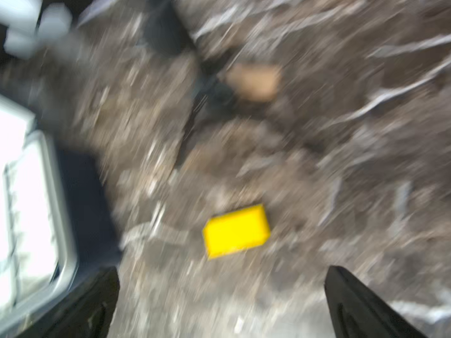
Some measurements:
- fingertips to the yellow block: 4.7 inches
